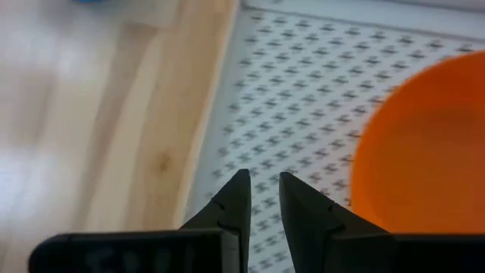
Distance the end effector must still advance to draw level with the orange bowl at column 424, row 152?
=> 0.042 m
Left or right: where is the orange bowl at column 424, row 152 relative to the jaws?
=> right
